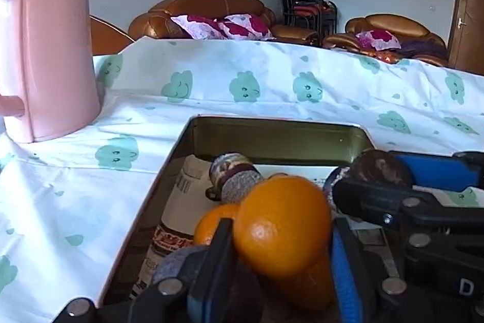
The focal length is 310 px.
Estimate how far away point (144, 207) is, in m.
0.148
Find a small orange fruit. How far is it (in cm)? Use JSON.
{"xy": [282, 226], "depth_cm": 10.2}
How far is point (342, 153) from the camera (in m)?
0.283
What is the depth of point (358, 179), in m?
0.151
